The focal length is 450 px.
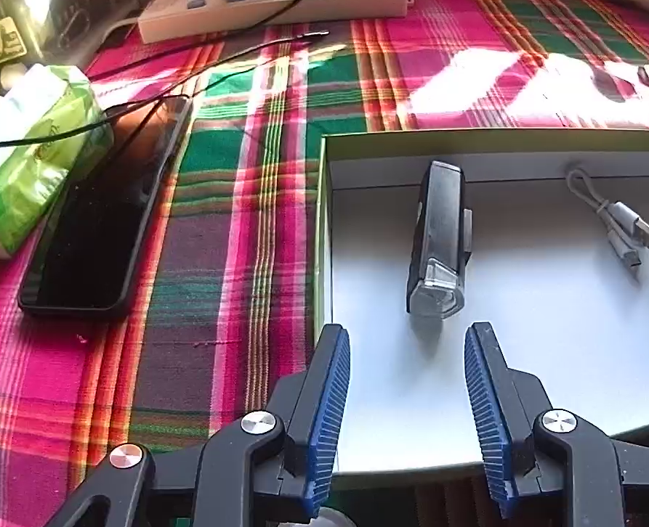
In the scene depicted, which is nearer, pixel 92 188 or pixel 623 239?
pixel 623 239

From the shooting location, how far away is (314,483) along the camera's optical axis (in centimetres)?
7.5

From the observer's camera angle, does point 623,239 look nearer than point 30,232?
Yes

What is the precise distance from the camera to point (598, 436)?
6.7cm

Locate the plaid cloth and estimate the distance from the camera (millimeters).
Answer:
[232,237], 218 millimeters

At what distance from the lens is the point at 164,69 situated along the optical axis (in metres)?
0.334

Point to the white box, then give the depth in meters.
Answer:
[551,353], 0.161 meters

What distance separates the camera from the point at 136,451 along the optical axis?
76mm

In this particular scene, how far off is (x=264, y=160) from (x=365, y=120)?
67 millimetres

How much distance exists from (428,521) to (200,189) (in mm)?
194

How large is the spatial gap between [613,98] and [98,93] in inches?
15.99

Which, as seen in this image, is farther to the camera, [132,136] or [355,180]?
[132,136]

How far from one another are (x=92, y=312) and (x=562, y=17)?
1.484 feet

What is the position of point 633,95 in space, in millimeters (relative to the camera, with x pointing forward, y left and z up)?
(257, -226, 124)

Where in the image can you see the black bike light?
(437, 237)

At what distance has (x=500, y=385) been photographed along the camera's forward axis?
87mm

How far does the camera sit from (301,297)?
192 mm

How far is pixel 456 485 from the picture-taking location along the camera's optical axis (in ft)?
0.460

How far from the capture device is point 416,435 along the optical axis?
0.151m

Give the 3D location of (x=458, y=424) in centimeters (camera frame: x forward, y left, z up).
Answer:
(15.1, -4.7, -6.0)
